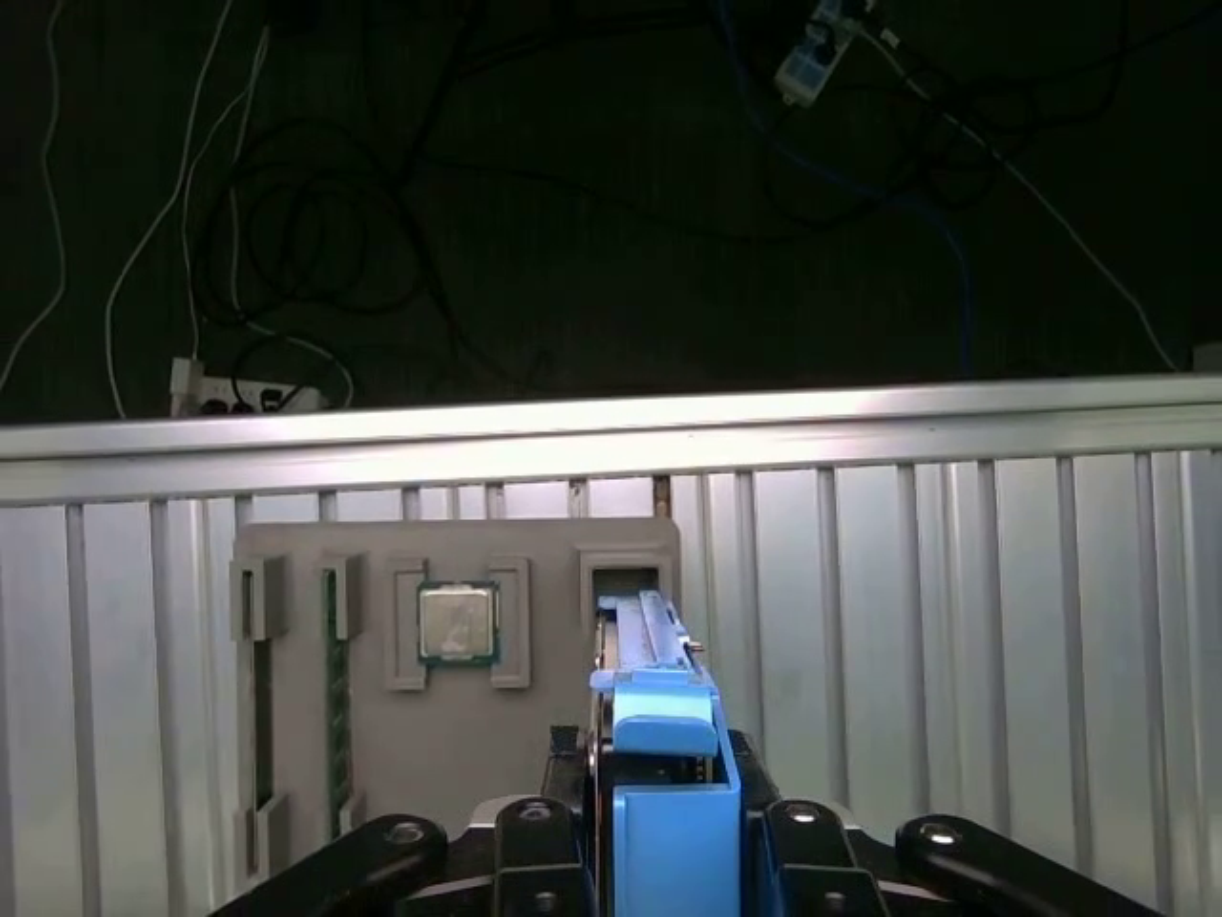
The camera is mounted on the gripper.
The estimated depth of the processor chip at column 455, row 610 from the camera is 33.9 centimetres.
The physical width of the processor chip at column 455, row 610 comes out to 3.4 centimetres.
